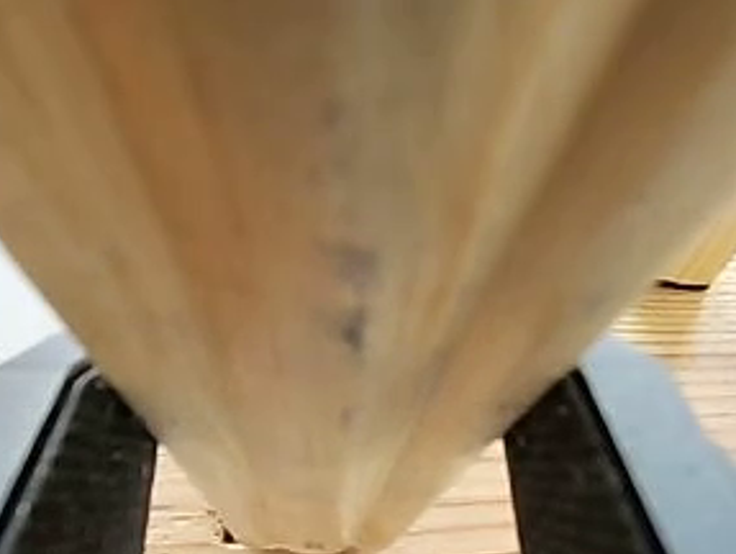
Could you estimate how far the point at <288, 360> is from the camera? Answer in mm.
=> ~63 mm
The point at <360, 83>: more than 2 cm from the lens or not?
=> yep
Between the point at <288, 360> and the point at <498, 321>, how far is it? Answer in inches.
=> ~0.7 in
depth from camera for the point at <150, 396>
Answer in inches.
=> ~2.9 in
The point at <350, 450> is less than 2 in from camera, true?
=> nope
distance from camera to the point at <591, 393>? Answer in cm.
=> ~7.3 cm
